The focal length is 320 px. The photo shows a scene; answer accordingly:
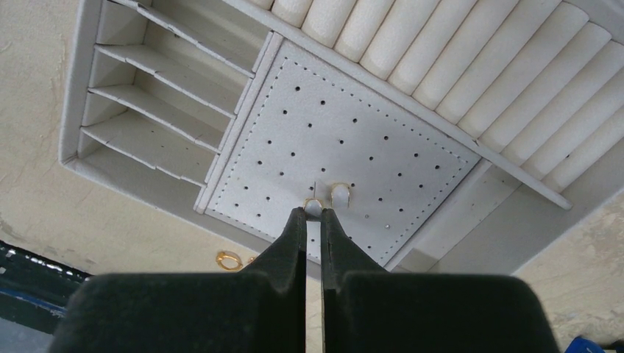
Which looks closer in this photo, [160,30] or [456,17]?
[456,17]

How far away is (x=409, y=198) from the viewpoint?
157mm

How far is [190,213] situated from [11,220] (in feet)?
0.785

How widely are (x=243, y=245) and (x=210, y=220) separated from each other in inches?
0.83

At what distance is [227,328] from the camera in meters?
0.031

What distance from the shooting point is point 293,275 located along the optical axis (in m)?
0.074

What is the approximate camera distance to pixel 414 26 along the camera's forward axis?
0.411 ft

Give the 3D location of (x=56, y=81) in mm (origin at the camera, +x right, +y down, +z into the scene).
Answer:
(-176, -67, 213)

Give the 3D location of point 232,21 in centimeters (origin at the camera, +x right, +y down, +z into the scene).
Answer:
(-4.1, -7.7, 15.3)

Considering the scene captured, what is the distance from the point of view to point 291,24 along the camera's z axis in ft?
0.408

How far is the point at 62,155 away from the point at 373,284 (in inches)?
6.47

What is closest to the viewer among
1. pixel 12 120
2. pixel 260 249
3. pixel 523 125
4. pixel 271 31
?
pixel 271 31

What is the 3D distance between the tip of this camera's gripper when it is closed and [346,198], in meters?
0.017

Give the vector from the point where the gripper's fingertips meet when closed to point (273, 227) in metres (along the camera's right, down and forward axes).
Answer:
(-0.022, 0.009, 0.021)

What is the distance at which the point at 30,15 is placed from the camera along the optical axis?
0.632ft

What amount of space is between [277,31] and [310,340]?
0.109 m

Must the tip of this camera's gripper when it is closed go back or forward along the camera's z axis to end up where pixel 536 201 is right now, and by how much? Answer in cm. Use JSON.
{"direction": "forward", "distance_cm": 2.1}

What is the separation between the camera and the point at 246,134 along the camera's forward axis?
14.5 cm

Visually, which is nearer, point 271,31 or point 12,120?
point 271,31

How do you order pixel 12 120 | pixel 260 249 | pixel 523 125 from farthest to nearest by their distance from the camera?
pixel 12 120
pixel 260 249
pixel 523 125

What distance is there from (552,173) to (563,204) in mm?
15

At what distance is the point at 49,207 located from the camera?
26.9 centimetres

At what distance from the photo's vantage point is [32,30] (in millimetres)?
197

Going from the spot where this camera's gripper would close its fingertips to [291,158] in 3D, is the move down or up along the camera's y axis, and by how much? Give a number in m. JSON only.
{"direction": "up", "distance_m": 0.026}

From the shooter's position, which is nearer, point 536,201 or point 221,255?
point 536,201

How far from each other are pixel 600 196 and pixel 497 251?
0.056 m

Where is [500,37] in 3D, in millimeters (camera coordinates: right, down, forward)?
(73, -57, 126)
